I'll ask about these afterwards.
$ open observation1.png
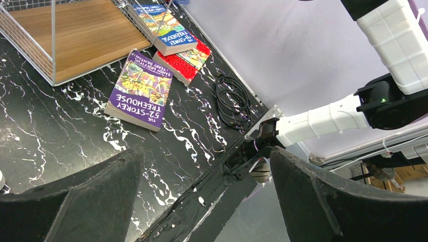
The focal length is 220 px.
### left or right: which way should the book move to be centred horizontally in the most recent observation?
right

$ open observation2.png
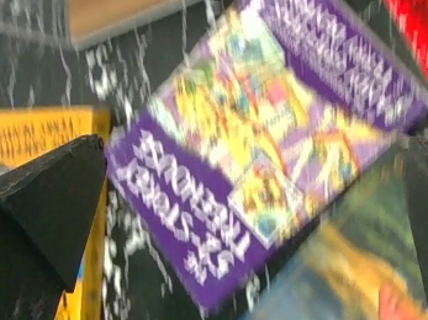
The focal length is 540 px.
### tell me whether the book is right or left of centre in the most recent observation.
right

